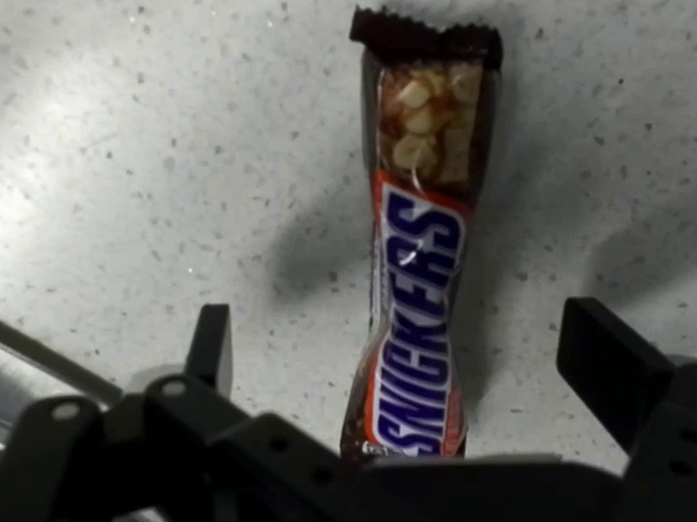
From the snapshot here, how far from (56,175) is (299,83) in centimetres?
7.3

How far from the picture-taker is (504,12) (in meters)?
0.151

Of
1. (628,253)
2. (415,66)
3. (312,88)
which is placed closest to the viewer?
(415,66)

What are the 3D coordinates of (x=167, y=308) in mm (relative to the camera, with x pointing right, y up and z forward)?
(-55, -14, 181)

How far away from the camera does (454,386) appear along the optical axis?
161 mm

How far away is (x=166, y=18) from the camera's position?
148 mm

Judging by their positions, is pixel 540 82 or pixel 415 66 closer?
pixel 415 66

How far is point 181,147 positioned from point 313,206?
4.0cm

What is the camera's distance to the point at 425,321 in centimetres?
15.0

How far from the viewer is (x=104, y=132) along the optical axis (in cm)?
15.9

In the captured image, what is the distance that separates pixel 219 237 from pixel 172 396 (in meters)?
0.073

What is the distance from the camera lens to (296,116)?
15.9 cm

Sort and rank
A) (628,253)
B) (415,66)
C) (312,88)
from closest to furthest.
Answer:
1. (415,66)
2. (312,88)
3. (628,253)

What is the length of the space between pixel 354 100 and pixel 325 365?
81mm

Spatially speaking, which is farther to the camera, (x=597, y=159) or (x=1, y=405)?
(x=1, y=405)

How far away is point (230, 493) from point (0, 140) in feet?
0.404

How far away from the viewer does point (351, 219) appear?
17.1cm

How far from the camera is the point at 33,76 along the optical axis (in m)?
0.153

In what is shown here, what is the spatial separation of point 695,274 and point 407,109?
10.0 centimetres

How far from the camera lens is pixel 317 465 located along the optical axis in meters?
0.085

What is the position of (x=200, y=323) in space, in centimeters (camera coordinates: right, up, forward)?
(-3.5, -1.5, 14.2)

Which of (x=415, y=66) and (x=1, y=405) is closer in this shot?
(x=415, y=66)

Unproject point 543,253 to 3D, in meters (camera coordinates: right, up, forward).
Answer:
(0.053, 0.002, 0.177)
